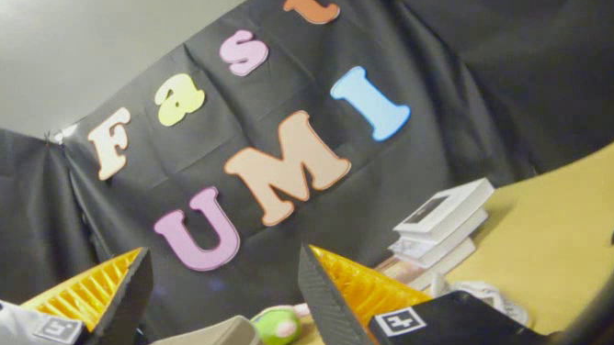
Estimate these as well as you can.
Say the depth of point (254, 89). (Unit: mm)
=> about 1081 mm
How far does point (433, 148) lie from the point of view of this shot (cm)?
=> about 92.5 cm
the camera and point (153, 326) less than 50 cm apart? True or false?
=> false
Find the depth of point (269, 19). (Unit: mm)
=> about 1142 mm
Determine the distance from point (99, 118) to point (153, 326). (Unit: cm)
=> about 109.6 cm
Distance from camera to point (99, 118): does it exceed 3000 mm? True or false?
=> false
